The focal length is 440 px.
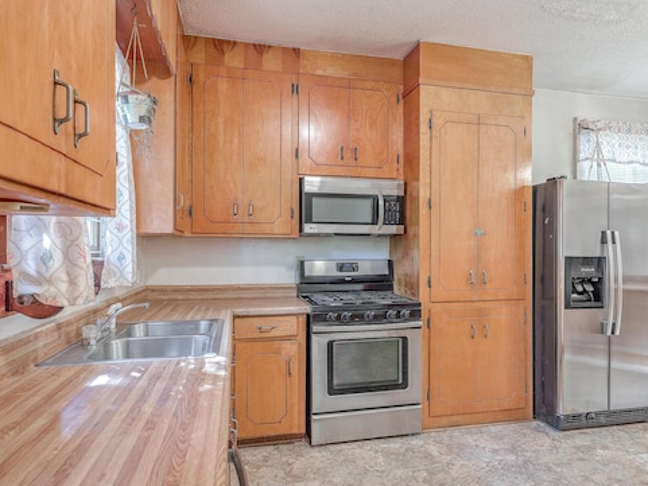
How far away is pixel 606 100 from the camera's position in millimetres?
4049

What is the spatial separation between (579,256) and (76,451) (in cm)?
314

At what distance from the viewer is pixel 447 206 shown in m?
3.07

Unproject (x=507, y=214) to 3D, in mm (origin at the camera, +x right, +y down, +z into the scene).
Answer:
(1330, -203, 3170)

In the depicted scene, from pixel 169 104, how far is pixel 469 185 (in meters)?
2.02

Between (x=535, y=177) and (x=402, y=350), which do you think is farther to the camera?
(x=535, y=177)

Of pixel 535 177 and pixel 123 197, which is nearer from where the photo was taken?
pixel 123 197

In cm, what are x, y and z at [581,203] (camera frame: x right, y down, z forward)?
(178, -27, 301)

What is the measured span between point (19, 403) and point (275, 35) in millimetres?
2605

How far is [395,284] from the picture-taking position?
342cm

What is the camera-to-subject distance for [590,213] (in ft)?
9.95

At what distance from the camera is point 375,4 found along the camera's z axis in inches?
102

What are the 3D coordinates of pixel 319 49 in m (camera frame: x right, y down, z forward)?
(-0.02, -1.36, 3.15)

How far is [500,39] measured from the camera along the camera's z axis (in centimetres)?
298

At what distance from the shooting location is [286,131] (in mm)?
3125

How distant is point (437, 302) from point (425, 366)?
1.48 feet

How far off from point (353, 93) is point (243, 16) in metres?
0.90

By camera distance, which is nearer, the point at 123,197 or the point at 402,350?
the point at 123,197

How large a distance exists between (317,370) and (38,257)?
1789mm

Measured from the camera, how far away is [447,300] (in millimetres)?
3060

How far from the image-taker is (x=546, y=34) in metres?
2.89

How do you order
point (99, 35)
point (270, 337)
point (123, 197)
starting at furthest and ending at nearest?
1. point (270, 337)
2. point (123, 197)
3. point (99, 35)

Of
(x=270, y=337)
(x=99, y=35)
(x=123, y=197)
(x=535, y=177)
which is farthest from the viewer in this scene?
(x=535, y=177)
